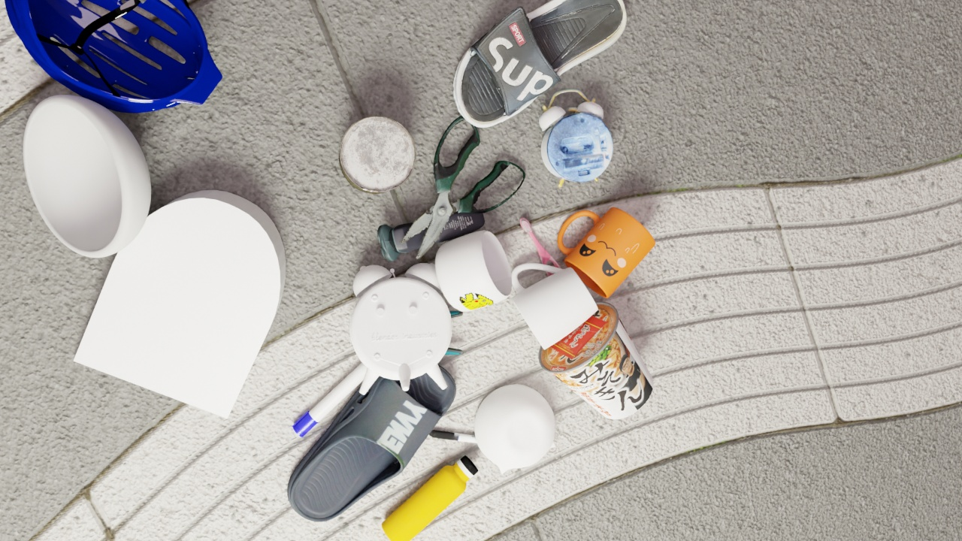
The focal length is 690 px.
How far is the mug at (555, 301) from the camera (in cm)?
91.1
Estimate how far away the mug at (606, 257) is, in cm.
92.6
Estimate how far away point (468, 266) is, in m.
0.846
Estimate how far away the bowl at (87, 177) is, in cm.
76.9
